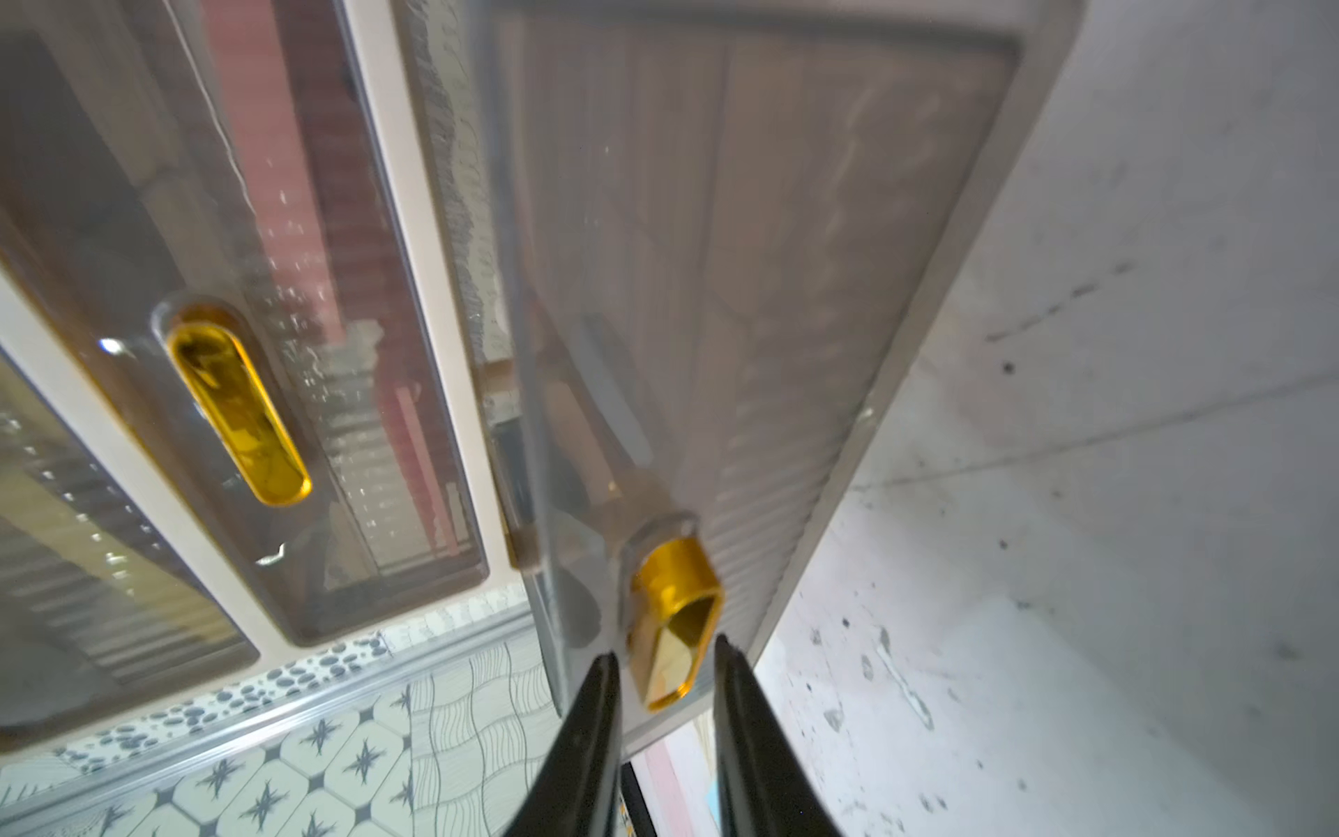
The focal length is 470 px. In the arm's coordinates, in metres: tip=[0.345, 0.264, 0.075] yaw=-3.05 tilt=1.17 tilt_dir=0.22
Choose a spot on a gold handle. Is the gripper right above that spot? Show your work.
Gold handle: pixel (206, 353)
Where the gripper would land: (886, 578)
Error right in the image: about -0.073 m
Error up in the image: about 0.050 m
Image right, in the arm's axes = (cos(yaw), sin(yaw)) = (cos(-3.05), sin(-3.05)) = (-0.996, -0.091)
Image up, in the arm's axes = (-sin(yaw), cos(yaw)) = (0.091, -0.996)
Move = error right * image right + error up * image up = -0.073 * (-0.996, -0.091) + 0.050 * (0.091, -0.996) = (0.077, -0.043) m
Goal = tip + move = (0.345, 0.264) + (0.077, -0.043) = (0.422, 0.221) m
Distance to move = sqrt(0.077^2 + (-0.043)^2) = 0.088 m
Lined up (within 0.02 m)? 0.088 >= 0.02, so no
